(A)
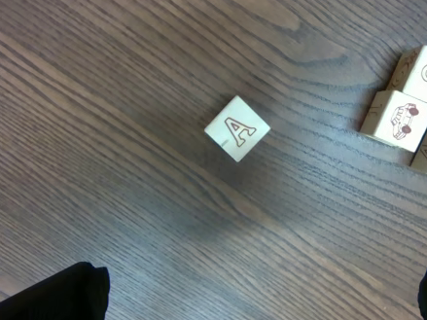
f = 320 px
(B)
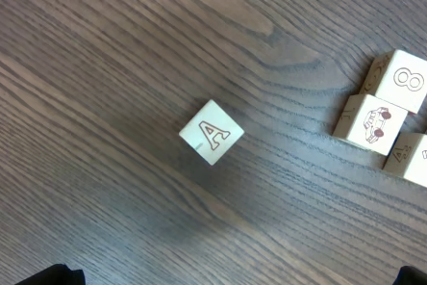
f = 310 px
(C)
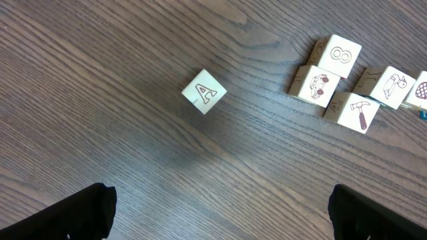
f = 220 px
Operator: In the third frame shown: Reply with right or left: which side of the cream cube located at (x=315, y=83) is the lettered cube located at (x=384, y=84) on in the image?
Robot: right
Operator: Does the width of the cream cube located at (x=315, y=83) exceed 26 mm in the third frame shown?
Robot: yes
